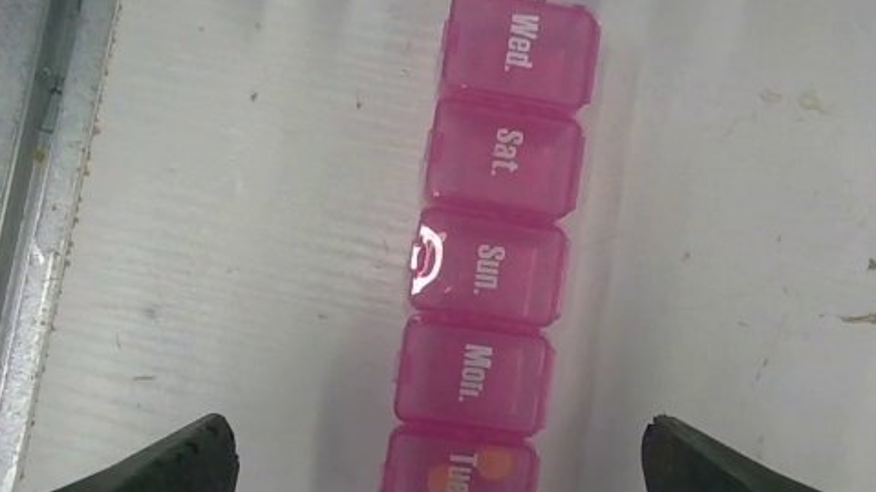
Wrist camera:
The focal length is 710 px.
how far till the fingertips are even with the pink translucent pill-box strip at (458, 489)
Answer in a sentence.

Only counting the approach direction, the pink translucent pill-box strip at (458, 489) is forward of the fingertip plane by 0.006 m.

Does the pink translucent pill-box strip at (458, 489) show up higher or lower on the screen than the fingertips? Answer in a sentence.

In the photo, the pink translucent pill-box strip at (458, 489) appears lower than the fingertips.

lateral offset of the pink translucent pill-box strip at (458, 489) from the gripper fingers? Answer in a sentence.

For the fingers to line up with the pink translucent pill-box strip at (458, 489), the hand should shift 0.004 m to the right.

